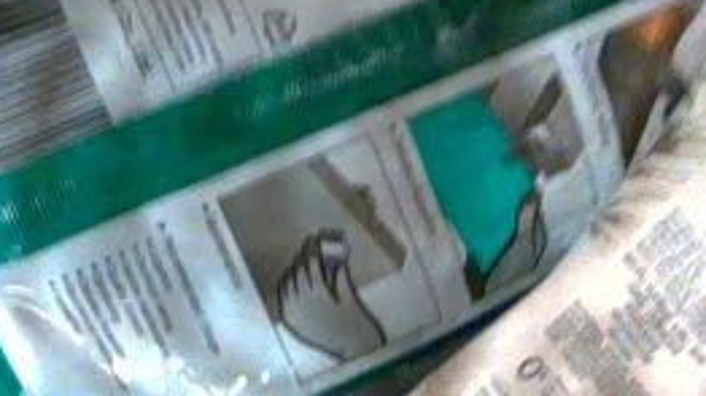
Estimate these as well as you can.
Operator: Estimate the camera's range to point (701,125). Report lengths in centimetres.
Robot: In camera coordinates, point (701,125) has a depth of 21 centimetres.
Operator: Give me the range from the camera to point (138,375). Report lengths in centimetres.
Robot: The distance between the lens and point (138,375) is 21 centimetres.
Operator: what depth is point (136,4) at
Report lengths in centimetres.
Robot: The distance from the camera to point (136,4) is 19 centimetres.
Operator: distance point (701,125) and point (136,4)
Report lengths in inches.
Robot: The real-world distance between point (701,125) and point (136,4) is approximately 5 inches.
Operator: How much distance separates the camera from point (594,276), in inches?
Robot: The distance from the camera to point (594,276) is 8 inches.
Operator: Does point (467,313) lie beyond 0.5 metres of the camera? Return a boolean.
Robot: false
